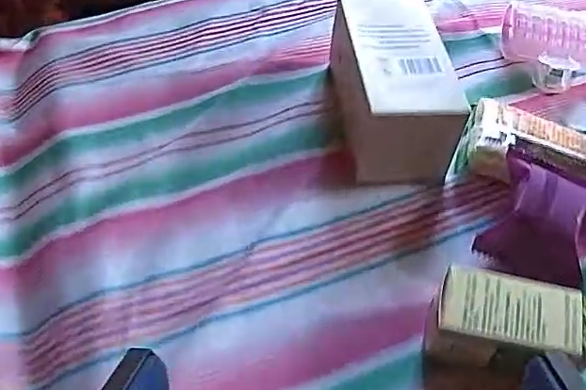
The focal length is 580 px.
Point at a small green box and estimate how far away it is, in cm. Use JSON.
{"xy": [513, 322], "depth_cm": 22.3}
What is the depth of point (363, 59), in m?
0.28
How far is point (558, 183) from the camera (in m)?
0.27
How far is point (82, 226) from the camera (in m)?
0.26
